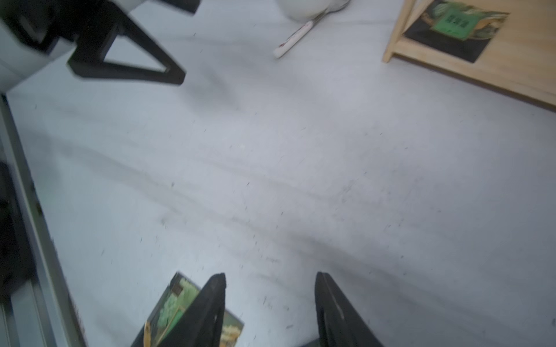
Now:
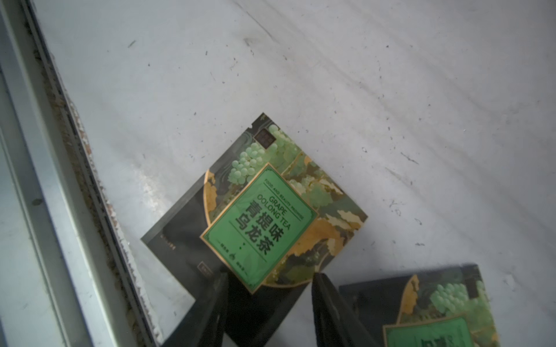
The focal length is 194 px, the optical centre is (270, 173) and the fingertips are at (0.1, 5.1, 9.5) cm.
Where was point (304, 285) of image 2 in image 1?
out of view
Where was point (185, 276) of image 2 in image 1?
out of view
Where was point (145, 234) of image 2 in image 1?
out of view
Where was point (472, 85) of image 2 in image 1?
[311, 183]
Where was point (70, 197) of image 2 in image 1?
out of view
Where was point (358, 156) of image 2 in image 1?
[237, 272]
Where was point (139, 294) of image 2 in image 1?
out of view
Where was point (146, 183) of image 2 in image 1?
out of view
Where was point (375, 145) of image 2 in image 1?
[248, 259]
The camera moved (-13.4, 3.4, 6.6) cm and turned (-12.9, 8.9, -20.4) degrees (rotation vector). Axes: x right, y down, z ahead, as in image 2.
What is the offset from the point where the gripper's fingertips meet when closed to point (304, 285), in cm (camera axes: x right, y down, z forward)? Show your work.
In image 1: out of view, so can't triangulate
Estimated depth ≈ 10.2 cm
Right of the camera ≈ 1.8 cm
Down from the camera ≈ 5.5 cm
From the fingertips = (right, down, depth) − fingertips = (1.8, 5.5, 10.2) − (0.1, 5.1, 9.5) = (1.7, 0.4, 0.7) cm
Between the fingers? yes
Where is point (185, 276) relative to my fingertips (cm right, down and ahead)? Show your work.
In image 1: out of view, so can't triangulate
Estimated depth ≈ 9.5 cm
Right of the camera ≈ -4.1 cm
Down from the camera ≈ 4.7 cm
From the fingertips = (right, down, depth) − fingertips = (-4.1, 4.7, 9.5) − (0.1, 5.1, 9.5) = (-4.2, -0.4, 0.0) cm
Between the fingers? maybe
